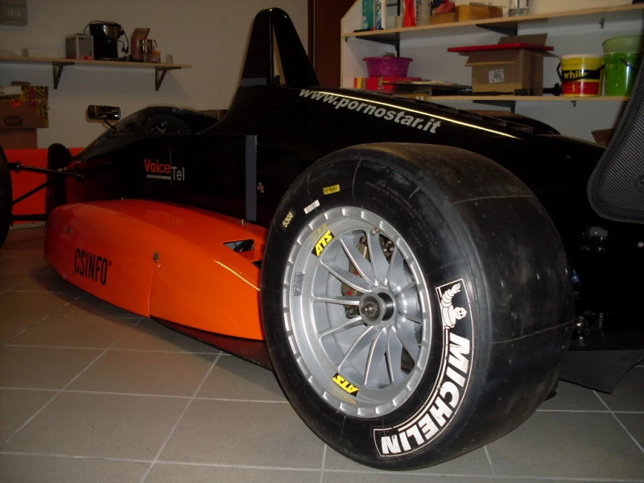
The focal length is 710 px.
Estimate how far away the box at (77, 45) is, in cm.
428.9
